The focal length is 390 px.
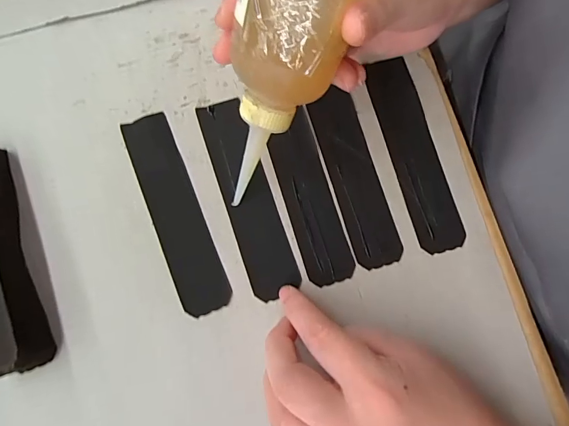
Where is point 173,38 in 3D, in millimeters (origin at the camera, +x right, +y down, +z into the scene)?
(-80, -127, 287)

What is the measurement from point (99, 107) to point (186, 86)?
0.204 ft

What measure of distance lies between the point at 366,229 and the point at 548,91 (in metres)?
0.129

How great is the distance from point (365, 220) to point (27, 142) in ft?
0.783

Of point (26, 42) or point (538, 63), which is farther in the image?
point (26, 42)

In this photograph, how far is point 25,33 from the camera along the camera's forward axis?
0.285 m

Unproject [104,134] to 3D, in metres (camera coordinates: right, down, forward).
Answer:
(-0.124, -0.054, 0.273)

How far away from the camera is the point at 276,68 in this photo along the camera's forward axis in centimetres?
18.8

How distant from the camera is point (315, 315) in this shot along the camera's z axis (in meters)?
0.218

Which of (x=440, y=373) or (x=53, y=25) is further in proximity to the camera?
(x=53, y=25)

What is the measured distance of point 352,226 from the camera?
0.263 m

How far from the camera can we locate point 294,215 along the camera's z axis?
264mm

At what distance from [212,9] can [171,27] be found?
33mm

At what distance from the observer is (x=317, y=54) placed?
0.593ft

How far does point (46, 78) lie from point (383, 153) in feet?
0.798

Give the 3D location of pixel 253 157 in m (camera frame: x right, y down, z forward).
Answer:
(-0.020, -0.035, 0.247)

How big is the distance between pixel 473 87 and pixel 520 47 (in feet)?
0.278

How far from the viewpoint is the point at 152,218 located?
0.263 metres

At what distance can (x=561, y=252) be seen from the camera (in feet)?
0.648

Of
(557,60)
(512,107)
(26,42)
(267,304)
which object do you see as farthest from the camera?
(26,42)

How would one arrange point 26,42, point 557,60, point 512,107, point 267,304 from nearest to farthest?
1. point 557,60
2. point 512,107
3. point 267,304
4. point 26,42

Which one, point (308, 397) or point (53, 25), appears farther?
point (53, 25)

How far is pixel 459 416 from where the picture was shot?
18.6cm
